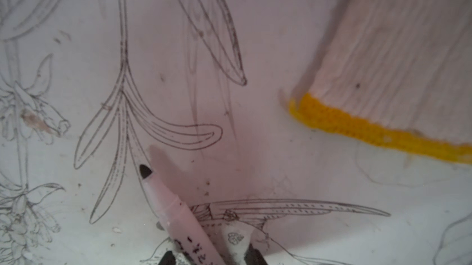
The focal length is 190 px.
### If this photo were cut into a left photo and a right photo, which one, right or left, would the glove @ (x=399, y=77) mostly be missing from?
Left.

### Which vertical rule-of-thirds line is the glove @ (x=399, y=77) farther from: right or left?
Left.

